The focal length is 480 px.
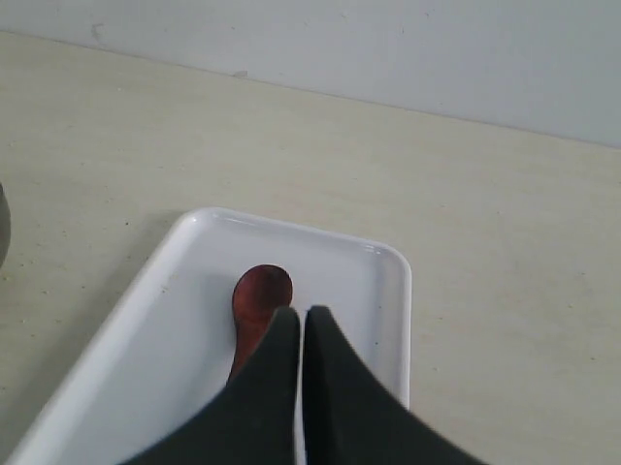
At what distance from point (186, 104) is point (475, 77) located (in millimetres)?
382

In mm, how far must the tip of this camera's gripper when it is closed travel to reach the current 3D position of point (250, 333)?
210

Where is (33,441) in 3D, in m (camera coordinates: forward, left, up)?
(0.254, 0.145, -0.121)

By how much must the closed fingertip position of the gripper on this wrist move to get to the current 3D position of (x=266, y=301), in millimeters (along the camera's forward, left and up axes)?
(218, 30, -31)

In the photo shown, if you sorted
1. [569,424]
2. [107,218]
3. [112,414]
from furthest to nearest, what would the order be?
[107,218] → [569,424] → [112,414]

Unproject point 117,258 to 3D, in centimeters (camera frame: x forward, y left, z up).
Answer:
(37.7, 15.0, -3.6)

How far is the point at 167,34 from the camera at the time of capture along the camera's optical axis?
67.2 cm

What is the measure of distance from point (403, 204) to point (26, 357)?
1.130ft

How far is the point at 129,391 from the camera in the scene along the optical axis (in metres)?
0.288

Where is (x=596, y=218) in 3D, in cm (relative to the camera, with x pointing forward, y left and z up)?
(51.3, -30.5, -0.6)

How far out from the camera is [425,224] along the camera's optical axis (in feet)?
1.528

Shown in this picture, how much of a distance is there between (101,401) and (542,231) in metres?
0.418

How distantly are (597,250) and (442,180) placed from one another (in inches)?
6.43

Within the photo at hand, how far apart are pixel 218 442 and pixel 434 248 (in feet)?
1.296

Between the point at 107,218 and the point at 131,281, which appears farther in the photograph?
the point at 107,218

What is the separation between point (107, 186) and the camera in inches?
17.65

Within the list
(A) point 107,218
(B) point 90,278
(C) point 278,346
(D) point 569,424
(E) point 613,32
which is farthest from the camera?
(E) point 613,32

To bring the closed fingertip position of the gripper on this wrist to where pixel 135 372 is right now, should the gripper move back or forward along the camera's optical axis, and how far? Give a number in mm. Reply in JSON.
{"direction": "forward", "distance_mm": 179}

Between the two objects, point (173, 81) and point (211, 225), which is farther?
point (173, 81)

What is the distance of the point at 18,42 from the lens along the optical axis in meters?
0.690

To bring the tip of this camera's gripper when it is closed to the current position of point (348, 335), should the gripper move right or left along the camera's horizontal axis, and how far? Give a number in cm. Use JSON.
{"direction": "right", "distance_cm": 2.9}

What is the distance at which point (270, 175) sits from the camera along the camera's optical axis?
0.498m

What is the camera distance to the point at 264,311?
1.093ft

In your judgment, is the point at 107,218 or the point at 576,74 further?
the point at 576,74

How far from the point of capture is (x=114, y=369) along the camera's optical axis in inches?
11.77

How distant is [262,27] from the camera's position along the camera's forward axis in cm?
64.7

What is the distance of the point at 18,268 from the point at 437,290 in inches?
12.69
